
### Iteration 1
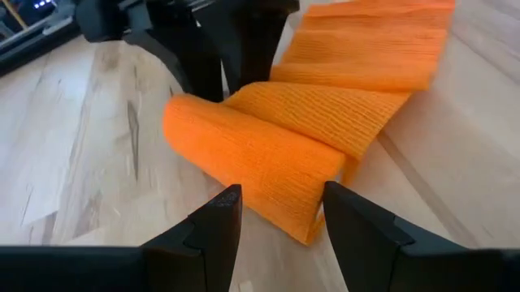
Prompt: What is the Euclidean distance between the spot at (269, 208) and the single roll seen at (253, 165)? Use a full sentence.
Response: The distance from the spot at (269, 208) to the single roll seen at (253, 165) is 2.1 centimeters.


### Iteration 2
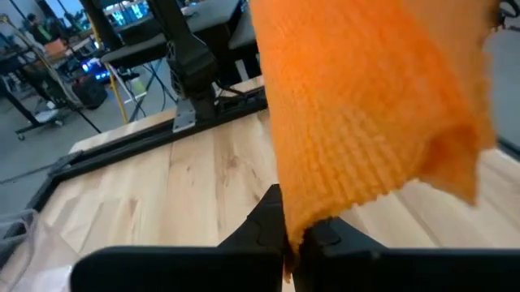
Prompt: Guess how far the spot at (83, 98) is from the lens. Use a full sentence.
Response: Measured from the camera, the spot at (83, 98) is 377.2 centimeters away.

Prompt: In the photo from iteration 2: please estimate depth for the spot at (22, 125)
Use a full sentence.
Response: The depth of the spot at (22, 125) is 394.2 centimeters.


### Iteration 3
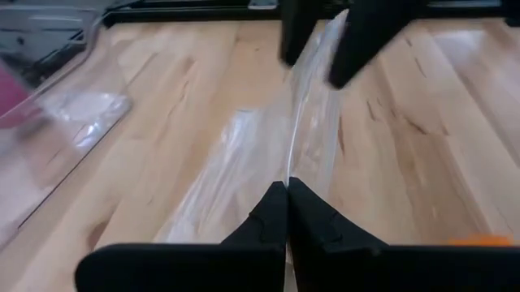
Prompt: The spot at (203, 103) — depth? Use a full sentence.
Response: The image puts the spot at (203, 103) at a depth of 33.6 centimeters.

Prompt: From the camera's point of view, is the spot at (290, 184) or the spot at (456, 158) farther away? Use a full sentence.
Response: In this photo, of the spot at (456, 158) and the spot at (290, 184), the more distant one is the spot at (456, 158).

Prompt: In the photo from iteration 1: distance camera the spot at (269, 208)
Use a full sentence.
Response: The camera is separated from the spot at (269, 208) by 12.1 centimeters.

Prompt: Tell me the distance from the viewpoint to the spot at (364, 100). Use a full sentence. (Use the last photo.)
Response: The spot at (364, 100) has a depth from the camera of 31.9 centimeters.

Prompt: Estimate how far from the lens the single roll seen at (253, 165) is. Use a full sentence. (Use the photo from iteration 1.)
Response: Seen from the camera, the single roll seen at (253, 165) lies at a depth of 12.4 centimeters.

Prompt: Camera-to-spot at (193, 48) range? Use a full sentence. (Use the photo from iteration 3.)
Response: The distance between the camera and the spot at (193, 48) comes out to 44.1 centimeters.

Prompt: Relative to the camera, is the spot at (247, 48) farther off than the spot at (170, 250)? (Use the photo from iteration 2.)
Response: yes

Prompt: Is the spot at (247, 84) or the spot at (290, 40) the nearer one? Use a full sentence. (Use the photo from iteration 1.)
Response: Between the spot at (247, 84) and the spot at (290, 40), the one that comes first in depth is the spot at (247, 84).

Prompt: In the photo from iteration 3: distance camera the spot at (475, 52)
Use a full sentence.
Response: The distance between the camera and the spot at (475, 52) comes out to 38.0 centimeters.

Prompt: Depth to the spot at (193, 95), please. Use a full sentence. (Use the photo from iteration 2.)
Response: The spot at (193, 95) has a depth from the camera of 53.6 centimeters.

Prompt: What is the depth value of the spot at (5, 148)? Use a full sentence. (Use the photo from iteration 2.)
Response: Along the camera's viewing axis, the spot at (5, 148) is 352.9 centimeters out.

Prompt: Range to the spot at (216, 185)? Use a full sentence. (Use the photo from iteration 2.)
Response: The camera sees the spot at (216, 185) at a depth of 42.6 centimeters.

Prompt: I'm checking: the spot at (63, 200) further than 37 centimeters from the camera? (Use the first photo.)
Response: no

